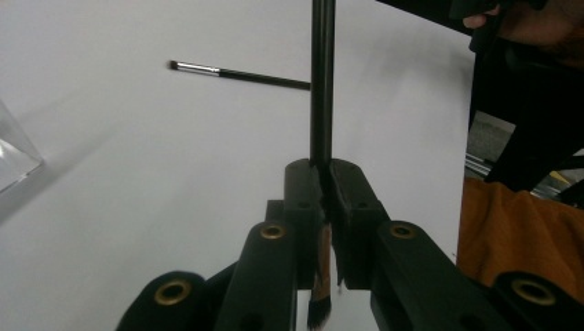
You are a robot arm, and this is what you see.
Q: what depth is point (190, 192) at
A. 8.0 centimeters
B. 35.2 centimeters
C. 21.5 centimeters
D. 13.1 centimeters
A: C. 21.5 centimeters
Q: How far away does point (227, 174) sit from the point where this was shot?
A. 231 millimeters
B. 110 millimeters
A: A. 231 millimeters
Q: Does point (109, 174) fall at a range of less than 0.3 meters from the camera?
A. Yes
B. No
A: A. Yes
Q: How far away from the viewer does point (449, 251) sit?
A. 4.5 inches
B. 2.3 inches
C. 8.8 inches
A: C. 8.8 inches
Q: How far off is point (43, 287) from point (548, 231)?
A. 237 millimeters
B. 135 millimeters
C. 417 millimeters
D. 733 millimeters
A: C. 417 millimeters
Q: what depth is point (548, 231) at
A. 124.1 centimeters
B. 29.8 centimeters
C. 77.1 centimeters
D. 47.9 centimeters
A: B. 29.8 centimeters
